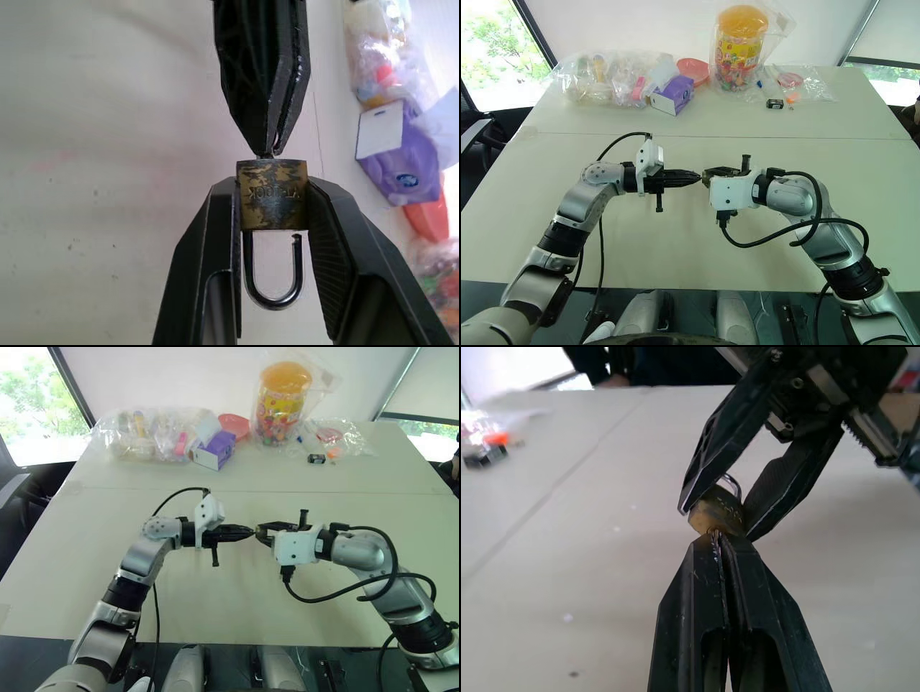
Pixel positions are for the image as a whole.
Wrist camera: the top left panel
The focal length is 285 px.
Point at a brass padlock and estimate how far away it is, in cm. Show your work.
Location: (272, 193)
Edges: (272, 159), (272, 229)
Size in pixels = 229 - 159 = 70 px
Real size ≈ 2.2 cm
Distance from the camera = focal length × real size / size in pixels = 285 × 2.2 / 70 = 9.0 cm
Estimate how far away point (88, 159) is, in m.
0.135
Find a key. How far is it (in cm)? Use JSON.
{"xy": [266, 156], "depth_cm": 9.7}
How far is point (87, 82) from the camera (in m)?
0.143
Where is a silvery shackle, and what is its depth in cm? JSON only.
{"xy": [274, 303], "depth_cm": 9.2}
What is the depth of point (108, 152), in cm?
14.2
